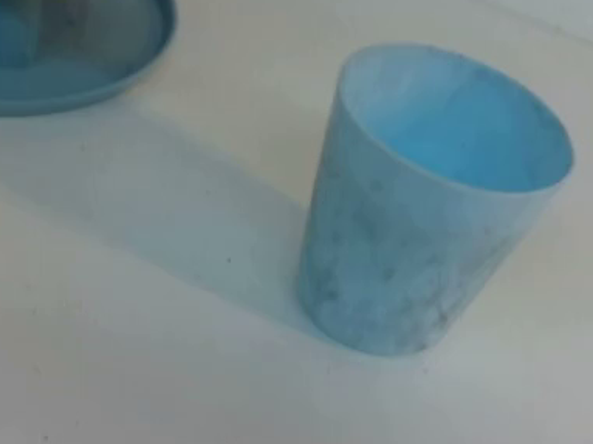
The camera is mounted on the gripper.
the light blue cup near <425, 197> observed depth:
27.4 cm
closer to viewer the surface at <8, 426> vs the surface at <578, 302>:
the surface at <8, 426>
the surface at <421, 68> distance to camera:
33.3 cm
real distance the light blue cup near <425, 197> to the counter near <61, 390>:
12.3 cm
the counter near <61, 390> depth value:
28.2 cm
